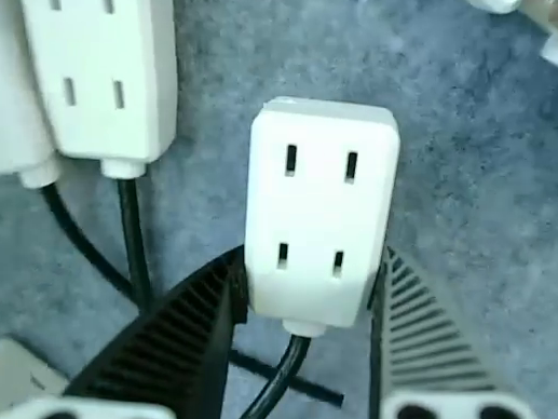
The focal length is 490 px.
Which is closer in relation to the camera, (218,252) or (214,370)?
(214,370)

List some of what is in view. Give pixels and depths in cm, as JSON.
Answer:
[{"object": "single outlet block", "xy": [321, 211], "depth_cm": 10.9}]

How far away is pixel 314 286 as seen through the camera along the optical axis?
11.7 centimetres

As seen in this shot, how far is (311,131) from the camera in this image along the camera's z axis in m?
0.103

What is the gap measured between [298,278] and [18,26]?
0.294 feet

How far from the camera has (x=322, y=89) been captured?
13.0 cm

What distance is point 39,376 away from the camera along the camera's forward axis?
0.568ft

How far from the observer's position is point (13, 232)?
159 mm

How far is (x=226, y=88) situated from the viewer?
132 mm

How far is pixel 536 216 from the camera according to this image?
0.142 metres

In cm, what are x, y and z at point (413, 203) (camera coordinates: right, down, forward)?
(4.0, -0.2, 14.3)

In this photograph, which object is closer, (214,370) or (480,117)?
(214,370)

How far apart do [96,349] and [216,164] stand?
86 millimetres

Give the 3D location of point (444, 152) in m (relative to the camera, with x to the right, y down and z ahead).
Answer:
(0.046, -0.016, 0.135)

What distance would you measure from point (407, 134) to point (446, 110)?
0.039 ft

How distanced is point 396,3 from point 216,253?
90 millimetres

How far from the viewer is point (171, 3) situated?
0.391 ft

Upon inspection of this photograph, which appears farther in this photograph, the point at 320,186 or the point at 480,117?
the point at 480,117
